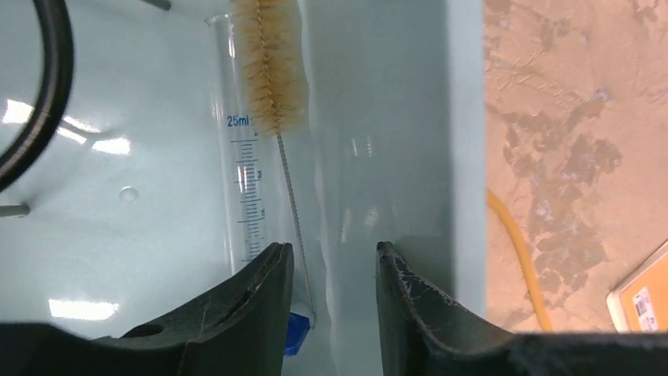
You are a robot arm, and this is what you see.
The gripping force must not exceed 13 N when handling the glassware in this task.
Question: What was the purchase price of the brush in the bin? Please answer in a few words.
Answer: The photo cannot show its price.

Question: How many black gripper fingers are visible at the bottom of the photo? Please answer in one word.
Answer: Two

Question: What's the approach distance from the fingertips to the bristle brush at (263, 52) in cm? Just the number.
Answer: 9

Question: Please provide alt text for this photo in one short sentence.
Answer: A bristle brush and a clear graduated cylinder lie in a pale grey bin beneath a black gripper.

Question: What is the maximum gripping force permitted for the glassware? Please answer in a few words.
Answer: 13 N

